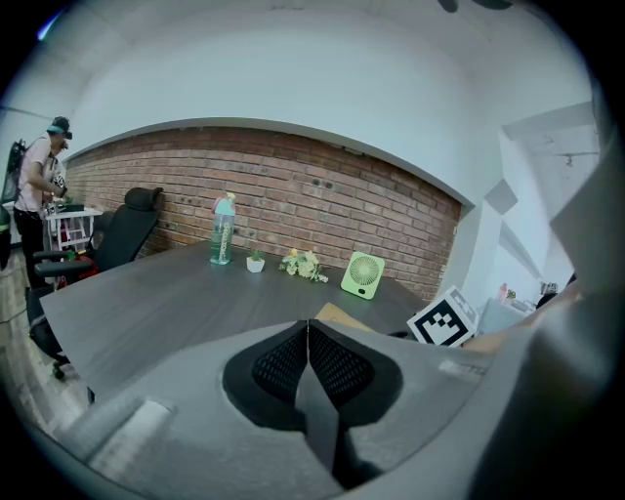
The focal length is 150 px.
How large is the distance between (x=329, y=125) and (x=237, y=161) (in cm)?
53.5

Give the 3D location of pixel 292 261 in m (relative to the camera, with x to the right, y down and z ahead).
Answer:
(-0.080, 0.054, 0.616)

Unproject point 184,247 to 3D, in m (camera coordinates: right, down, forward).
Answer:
(-0.598, -0.005, 0.567)

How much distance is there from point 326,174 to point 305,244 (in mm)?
418

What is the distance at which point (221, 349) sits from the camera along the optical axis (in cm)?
6.3

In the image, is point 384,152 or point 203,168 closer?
point 384,152

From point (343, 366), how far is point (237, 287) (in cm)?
42.0

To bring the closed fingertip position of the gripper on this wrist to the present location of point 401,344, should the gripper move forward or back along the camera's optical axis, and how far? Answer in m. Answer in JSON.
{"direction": "back", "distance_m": 0.042}

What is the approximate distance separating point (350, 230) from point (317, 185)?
32.0 cm

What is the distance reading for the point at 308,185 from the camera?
77.7 centimetres

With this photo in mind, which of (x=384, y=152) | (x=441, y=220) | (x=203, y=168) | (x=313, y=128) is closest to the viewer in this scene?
(x=313, y=128)

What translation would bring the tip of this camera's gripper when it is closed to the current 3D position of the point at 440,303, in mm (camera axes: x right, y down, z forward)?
(156, 16, 35)

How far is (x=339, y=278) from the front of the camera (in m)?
0.695

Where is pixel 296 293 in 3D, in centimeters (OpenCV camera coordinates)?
(-5.0, 14.8, 47.2)

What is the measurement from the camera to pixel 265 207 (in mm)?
783

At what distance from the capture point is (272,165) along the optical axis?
74.2 centimetres

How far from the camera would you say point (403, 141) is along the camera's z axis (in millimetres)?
619

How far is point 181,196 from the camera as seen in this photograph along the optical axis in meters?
0.725

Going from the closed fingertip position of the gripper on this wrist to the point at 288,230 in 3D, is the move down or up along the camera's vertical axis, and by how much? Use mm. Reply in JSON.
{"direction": "up", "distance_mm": 153}

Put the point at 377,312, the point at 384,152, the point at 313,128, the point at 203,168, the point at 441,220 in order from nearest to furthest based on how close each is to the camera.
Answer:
the point at 377,312 < the point at 313,128 < the point at 384,152 < the point at 203,168 < the point at 441,220

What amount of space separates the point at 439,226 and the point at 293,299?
1.139m

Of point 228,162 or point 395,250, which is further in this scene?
point 395,250

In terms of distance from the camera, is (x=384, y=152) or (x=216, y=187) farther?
(x=216, y=187)

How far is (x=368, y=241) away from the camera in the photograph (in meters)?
0.861

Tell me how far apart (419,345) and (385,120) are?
0.970 m

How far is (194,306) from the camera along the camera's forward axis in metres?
0.274

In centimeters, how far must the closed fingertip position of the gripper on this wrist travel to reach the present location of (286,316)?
26.8
